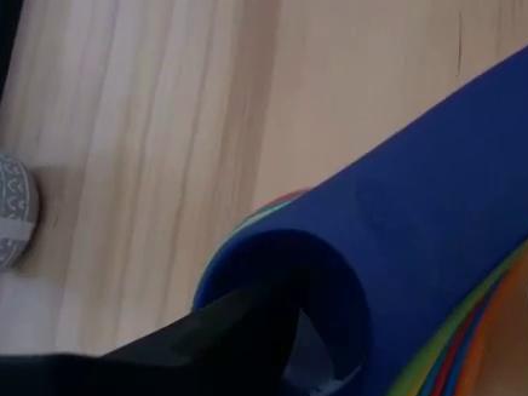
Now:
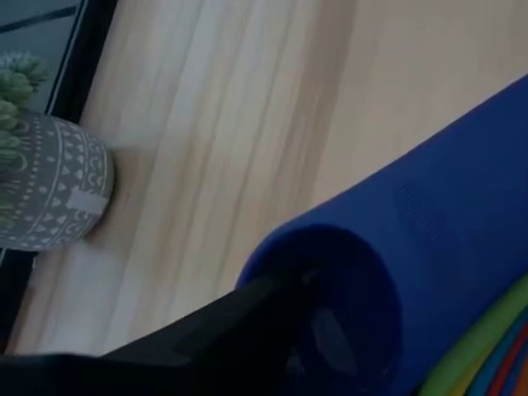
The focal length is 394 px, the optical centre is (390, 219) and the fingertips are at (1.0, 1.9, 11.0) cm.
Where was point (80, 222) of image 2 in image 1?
[4, 250]
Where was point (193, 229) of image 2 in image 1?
[132, 245]
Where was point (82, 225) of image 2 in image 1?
[8, 253]
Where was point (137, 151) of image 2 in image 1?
[62, 169]
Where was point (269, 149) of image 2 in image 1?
[204, 156]
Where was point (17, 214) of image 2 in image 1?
out of view
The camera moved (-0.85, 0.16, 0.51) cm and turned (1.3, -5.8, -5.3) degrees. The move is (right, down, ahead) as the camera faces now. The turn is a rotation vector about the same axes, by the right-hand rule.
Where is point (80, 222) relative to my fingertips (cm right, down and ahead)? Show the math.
Same point in image 1: (4, 250)
Lens distortion: small
Corrected for the turn = (4, 250) rotated by (-1.3, 5.8, 5.3) degrees = (74, 225)
Shift in x = 74 - 80 = -6 px, too small to triangulate
Depth ≈ 26.1 cm
Right of the camera ≈ -20.8 cm
Down from the camera ≈ 0.2 cm
Offset = (right, down, depth) - fingertips = (-20.8, 0.2, 26.1) - (1.0, 1.9, 11.0) = (-21.8, -1.7, 15.1) cm
If I closed now, would that point be between the fingertips? no
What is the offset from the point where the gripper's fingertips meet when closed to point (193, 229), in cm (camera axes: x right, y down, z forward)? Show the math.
Same point in image 1: (132, 245)
Lens distortion: small
Corrected for the turn = (132, 245) rotated by (-1.3, 5.8, 5.3) degrees = (184, 231)
Shift in x = 184 - 193 = -9 px, too small to triangulate
Depth ≈ 23.1 cm
Right of the camera ≈ -11.7 cm
Down from the camera ≈ 0.6 cm
Offset = (right, down, depth) - fingertips = (-11.7, 0.6, 23.1) - (1.0, 1.9, 11.0) = (-12.7, -1.3, 12.1) cm
If I closed now, would that point be between the fingertips? no
